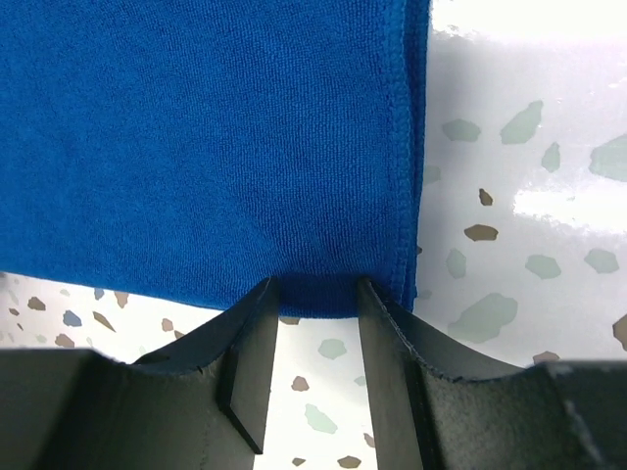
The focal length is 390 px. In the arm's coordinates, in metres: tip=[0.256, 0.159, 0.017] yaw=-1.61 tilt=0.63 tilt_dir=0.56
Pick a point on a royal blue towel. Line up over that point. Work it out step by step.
Royal blue towel: pixel (199, 149)
Spot straight below the gripper: (320, 283)
Gap right in the image ~ -0.052 m
Gap up in the image ~ 0.050 m
Image right, in the arm's axes = (cos(yaw), sin(yaw)) = (cos(-1.61), sin(-1.61)) = (-0.039, -0.999)
Image up, in the arm's axes = (-sin(yaw), cos(yaw)) = (0.999, -0.039)
Move = gap right * image right + gap up * image up = -0.052 * (-0.039, -0.999) + 0.050 * (0.999, -0.039) = (0.052, 0.050) m
New position = tip + move = (0.256, 0.159) + (0.052, 0.050) = (0.308, 0.209) m
Length of the move = sqrt(0.052**2 + 0.050**2) = 0.072 m
Already lined up (within 0.02 m)? 0.072 >= 0.02, so no
